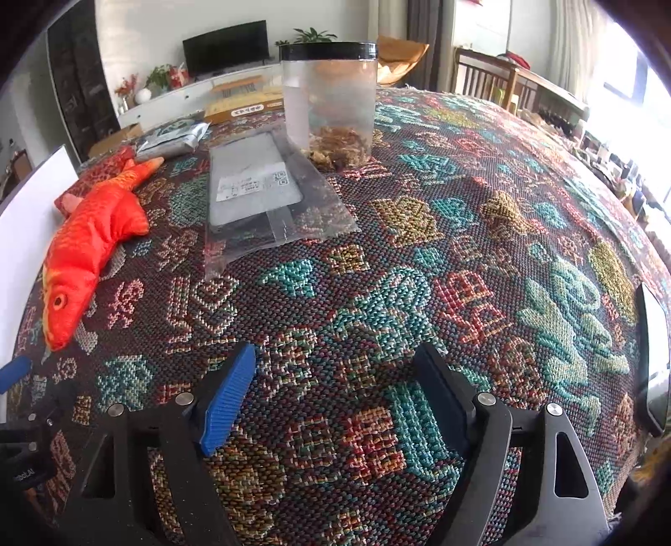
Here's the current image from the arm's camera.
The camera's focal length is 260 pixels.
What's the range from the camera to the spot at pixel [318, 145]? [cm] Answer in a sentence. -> Measured from the camera, the spot at pixel [318, 145] is 20.1 cm away.
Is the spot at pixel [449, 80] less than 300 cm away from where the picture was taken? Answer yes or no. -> yes
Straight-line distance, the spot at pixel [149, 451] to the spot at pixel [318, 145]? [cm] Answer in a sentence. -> A string stretched from the spot at pixel [149, 451] to the spot at pixel [318, 145] would measure 24.6 cm.
